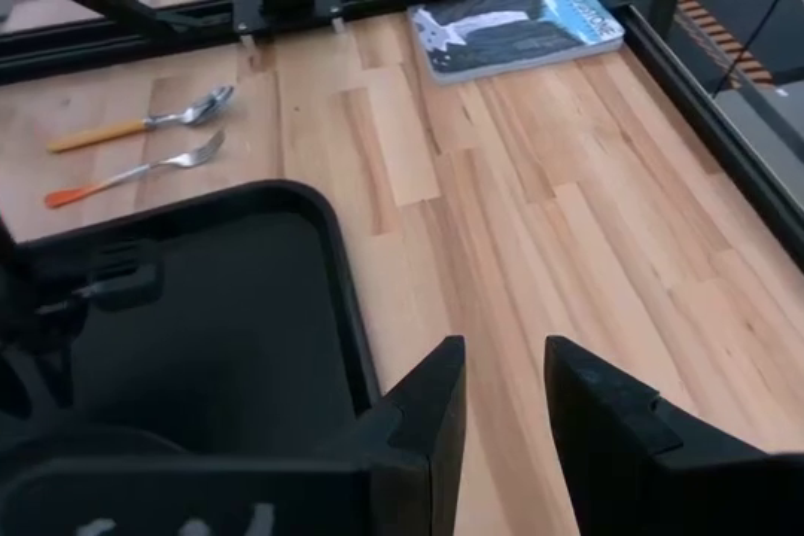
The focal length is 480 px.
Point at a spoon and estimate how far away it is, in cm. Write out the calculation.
Pixel: (209, 104)
Edges: (75, 148), (228, 99)
Size in pixels = sqrt((228 - 75)^2 + (148 - 99)^2) = 161 px
Actual size: about 15.8 cm
Depth = focal length * actual size / size in pixels = 480 * 15.8 / 161 = 47.1 cm
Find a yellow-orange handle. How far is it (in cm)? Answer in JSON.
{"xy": [84, 139], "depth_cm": 48.0}
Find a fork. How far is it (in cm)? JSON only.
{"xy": [195, 157], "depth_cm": 46.3}
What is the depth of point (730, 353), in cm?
34.0
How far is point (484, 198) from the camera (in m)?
0.42
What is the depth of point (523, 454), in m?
0.31
